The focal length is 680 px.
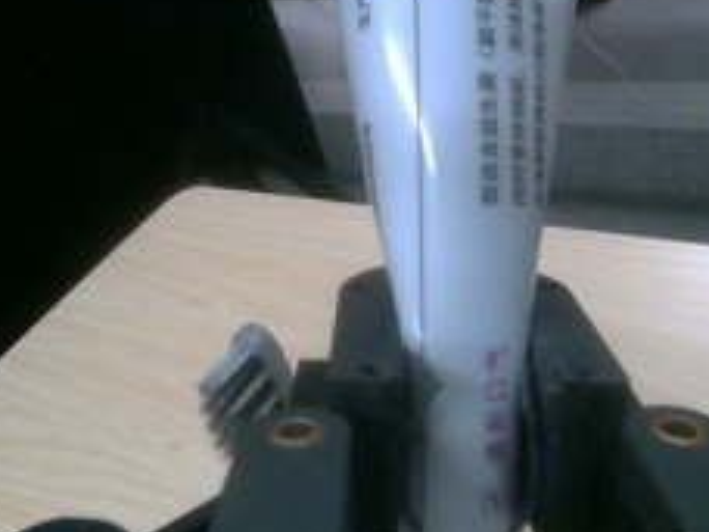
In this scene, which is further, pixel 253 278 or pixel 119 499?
pixel 253 278

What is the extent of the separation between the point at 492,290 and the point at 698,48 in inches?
73.92

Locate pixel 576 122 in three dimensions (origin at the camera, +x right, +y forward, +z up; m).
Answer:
(0.528, 1.588, 0.340)

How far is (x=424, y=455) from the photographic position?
85 mm

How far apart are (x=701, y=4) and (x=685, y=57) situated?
0.290 metres

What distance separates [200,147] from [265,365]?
1.229 meters

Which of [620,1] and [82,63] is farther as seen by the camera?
[620,1]

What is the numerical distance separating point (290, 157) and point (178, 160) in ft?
1.017

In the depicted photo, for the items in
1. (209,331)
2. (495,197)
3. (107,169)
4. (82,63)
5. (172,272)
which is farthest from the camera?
(107,169)

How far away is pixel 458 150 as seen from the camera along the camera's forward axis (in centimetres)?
8.2

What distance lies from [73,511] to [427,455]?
1.054ft

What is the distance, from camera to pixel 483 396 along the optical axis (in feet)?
0.278

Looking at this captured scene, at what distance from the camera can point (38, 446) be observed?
39.2cm

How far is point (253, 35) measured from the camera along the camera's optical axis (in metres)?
1.325

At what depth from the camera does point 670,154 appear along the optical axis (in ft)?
4.611

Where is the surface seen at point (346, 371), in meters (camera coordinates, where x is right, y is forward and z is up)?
(-0.001, 0.077, -0.012)

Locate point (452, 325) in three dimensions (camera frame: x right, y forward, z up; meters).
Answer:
(0.012, 0.084, -0.007)

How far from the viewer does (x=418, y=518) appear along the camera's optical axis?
8.7 centimetres

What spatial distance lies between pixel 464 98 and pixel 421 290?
2.4cm

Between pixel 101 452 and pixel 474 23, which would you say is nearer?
pixel 474 23

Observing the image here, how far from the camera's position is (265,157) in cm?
144.1

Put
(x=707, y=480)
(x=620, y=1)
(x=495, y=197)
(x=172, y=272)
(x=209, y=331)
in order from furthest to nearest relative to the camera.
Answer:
(x=620, y=1), (x=172, y=272), (x=209, y=331), (x=495, y=197), (x=707, y=480)

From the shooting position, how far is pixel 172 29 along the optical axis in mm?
1177
